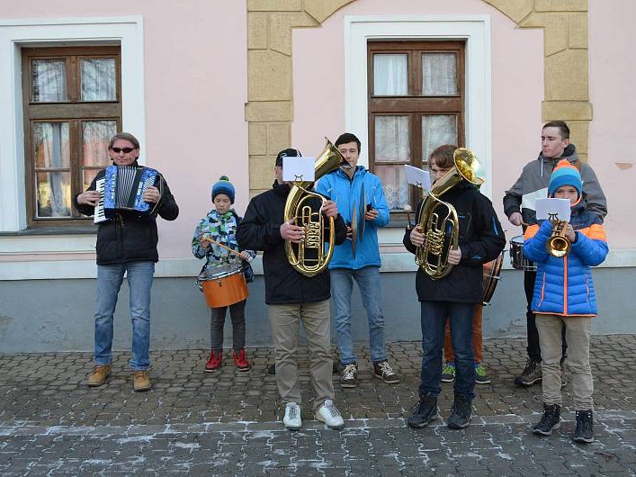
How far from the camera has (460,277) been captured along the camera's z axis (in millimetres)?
4976

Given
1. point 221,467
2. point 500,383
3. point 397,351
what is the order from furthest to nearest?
point 397,351, point 500,383, point 221,467

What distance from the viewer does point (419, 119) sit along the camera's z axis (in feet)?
25.7

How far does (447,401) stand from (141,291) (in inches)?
105

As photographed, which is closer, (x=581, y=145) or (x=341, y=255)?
(x=341, y=255)

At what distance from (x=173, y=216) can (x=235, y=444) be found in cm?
222

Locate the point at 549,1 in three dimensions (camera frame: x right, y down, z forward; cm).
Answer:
(239, -245, 757)

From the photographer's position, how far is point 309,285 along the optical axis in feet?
16.7

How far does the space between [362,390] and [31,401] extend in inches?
103

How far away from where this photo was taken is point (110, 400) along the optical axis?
573cm

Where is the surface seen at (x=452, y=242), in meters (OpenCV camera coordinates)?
(0.89, 0.03, 4.84)

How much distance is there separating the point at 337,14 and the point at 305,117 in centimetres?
110

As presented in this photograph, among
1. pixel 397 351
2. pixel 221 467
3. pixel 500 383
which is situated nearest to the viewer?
pixel 221 467

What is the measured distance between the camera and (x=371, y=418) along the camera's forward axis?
524 cm

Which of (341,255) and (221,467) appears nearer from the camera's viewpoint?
(221,467)

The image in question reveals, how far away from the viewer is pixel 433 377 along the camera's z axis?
5.09 m

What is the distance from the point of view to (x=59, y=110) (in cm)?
772

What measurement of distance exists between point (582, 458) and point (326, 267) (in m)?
2.02

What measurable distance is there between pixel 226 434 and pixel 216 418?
1.16ft

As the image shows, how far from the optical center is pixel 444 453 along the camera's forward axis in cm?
454

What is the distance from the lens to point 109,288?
620 cm

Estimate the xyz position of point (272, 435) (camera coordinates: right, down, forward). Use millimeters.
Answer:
(-309, 1323, 4906)

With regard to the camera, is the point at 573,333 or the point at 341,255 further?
the point at 341,255
